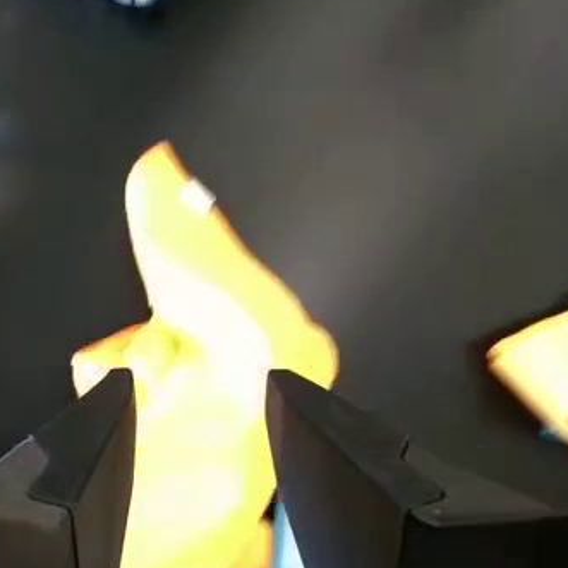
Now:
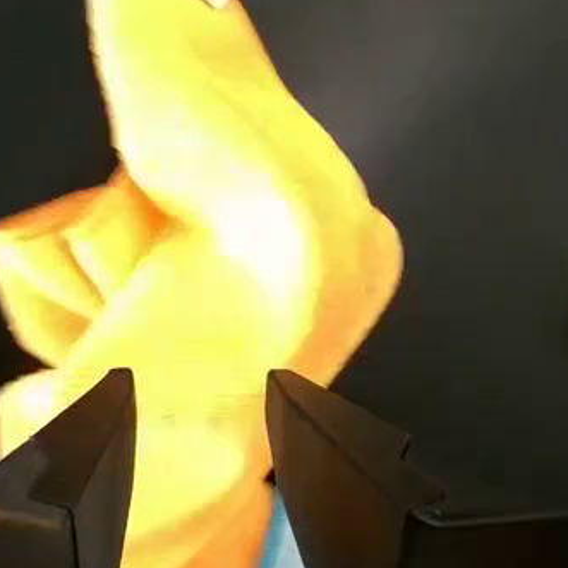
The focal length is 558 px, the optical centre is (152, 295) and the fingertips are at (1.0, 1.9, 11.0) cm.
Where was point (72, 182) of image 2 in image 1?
[124, 324]
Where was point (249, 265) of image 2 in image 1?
[236, 369]
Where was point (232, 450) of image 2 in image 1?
[232, 483]
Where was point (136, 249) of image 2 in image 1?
[165, 361]
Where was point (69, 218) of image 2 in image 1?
[123, 343]
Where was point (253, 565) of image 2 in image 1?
out of view
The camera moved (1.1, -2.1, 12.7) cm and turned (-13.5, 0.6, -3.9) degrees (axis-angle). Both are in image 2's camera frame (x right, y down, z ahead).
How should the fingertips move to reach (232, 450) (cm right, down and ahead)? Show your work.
Match in image 1: (232, 483)
Lens distortion: small
With the camera's turn undone = (232, 483) rotated by (13.5, -0.6, 3.9) degrees = (214, 349)
Shift in y = 349 - 450 = -101 px
Pixels from centre = 349 - 295 = 54 px
Depth = (focal length × move down - pixels from centre × move ahead) / shift = (558 × (-2.1) - 54 × 12.7) / (-101) = (-1171.8 - 685.8) / (-101) = -1857.6 / (-101) = 18.4 cm
Right of the camera = (x - centre x) × depth / focal length = (232 - 152) × 18.4 / 558 = 2.6 cm
Down from the camera = (y - centre y) × depth / focal length = (450 - 295) × 18.4 / 558 = 5.1 cm
Offset = (right, down, depth) - fingertips = (2.6, 5.1, 18.4) - (1.0, 1.9, 11.0) = (1.6, 3.2, 7.4) cm
Would the fingertips close on that exact spot? no
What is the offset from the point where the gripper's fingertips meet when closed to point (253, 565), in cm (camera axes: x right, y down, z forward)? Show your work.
Match in image 1: out of view, so can't triangulate
Depth ≈ 24.2 cm
Right of the camera = (x - centre x) × depth / focal length = (253 - 152) × 24.2 / 558 = 4.4 cm
Down from the camera = (y - centre y) × depth / focal length = (565 - 295) × 24.2 / 558 = 11.7 cm
Offset = (right, down, depth) - fingertips = (4.4, 11.7, 24.2) - (1.0, 1.9, 11.0) = (3.4, 9.8, 13.2) cm
Would the fingertips close on that exact spot? no
